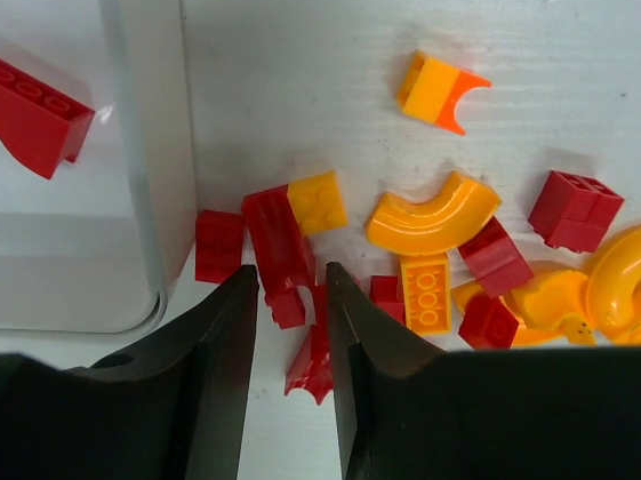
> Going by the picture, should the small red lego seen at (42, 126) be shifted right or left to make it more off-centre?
left
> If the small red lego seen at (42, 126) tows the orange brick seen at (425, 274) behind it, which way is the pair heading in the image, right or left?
left
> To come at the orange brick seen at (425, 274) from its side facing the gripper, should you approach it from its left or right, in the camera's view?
left
